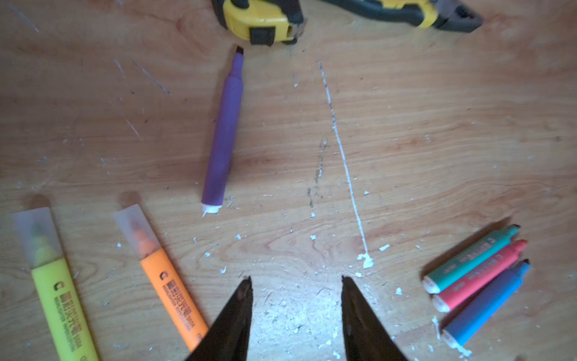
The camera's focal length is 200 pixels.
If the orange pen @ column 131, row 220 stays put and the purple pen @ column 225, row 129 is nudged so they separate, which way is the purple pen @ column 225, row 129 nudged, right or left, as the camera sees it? right
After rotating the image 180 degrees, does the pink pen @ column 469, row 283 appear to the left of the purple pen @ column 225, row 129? yes
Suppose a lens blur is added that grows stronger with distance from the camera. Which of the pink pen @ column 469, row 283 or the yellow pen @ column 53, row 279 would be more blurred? the pink pen
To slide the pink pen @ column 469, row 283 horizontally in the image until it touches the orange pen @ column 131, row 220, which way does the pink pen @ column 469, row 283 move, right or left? left
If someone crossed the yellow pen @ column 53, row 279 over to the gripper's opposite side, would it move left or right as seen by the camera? right
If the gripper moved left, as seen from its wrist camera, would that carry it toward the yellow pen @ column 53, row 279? yes
